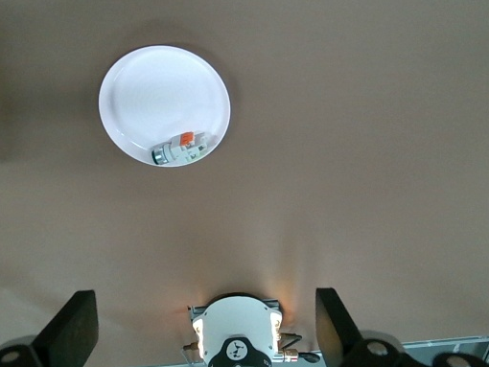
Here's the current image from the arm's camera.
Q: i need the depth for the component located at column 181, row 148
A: ~53.7 centimetres
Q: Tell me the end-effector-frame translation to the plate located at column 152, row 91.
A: 9.6 centimetres to the left, 11.5 centimetres up, 37.5 centimetres forward
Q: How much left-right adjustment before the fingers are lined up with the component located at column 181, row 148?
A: 5.8 centimetres to the left
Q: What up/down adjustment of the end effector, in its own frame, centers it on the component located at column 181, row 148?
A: 3.3 centimetres up
